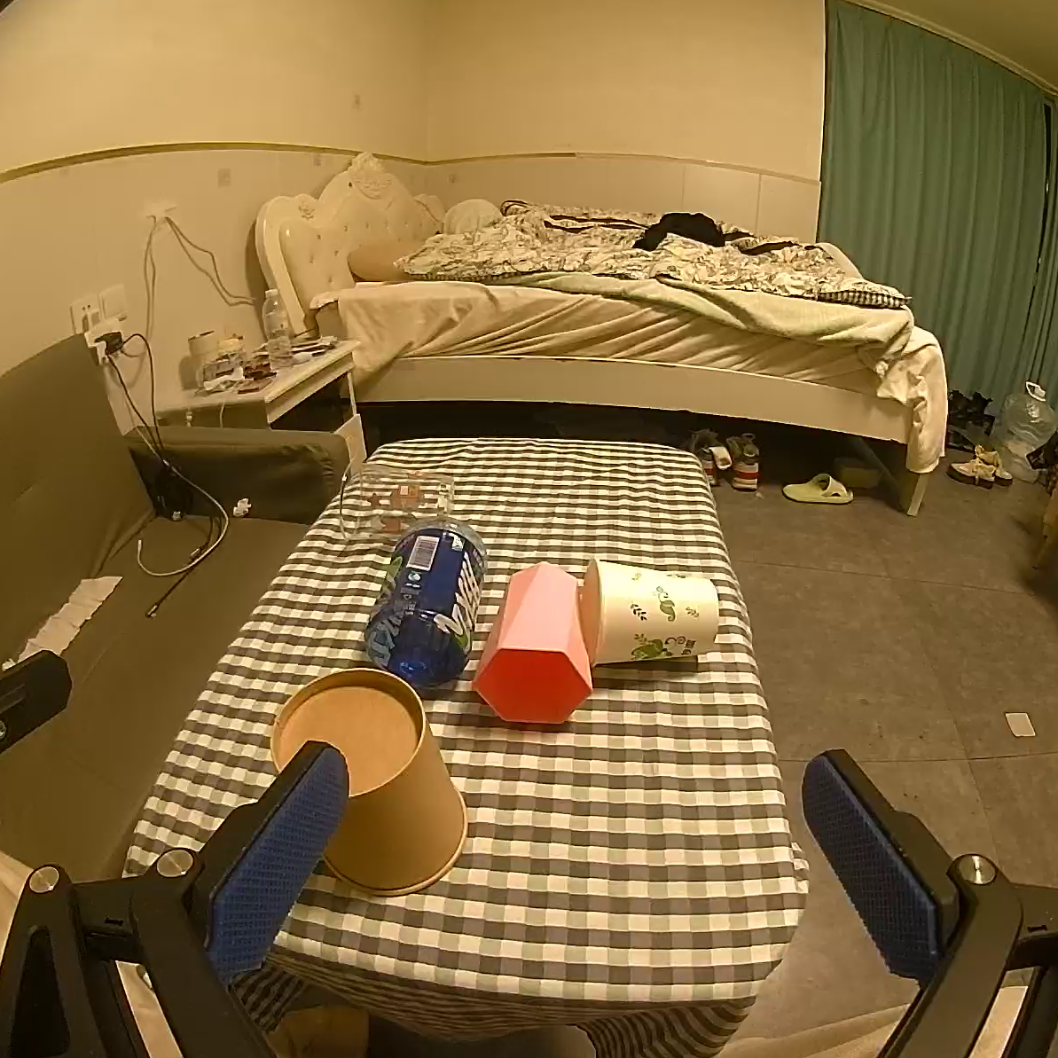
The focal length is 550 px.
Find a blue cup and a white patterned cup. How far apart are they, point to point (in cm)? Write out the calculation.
Blue cup: at (433, 608), depth ≈ 32.0 cm
White patterned cup: at (654, 613), depth ≈ 33.5 cm
Difference in the image plane ≈ 13.4 cm
Depth difference = 33.5 - 32.0 = 1.5 cm
Total distance = √(difference in the image plane² + depth difference²) = √(13.4² + 1.5²) = 13.5 cm
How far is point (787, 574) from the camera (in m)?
1.31
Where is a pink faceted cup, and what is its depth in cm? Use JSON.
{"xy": [535, 648], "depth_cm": 29.8}
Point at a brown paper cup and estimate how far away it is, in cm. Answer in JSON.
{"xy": [388, 786], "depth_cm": 20.4}
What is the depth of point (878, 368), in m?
1.29
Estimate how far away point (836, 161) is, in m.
1.99
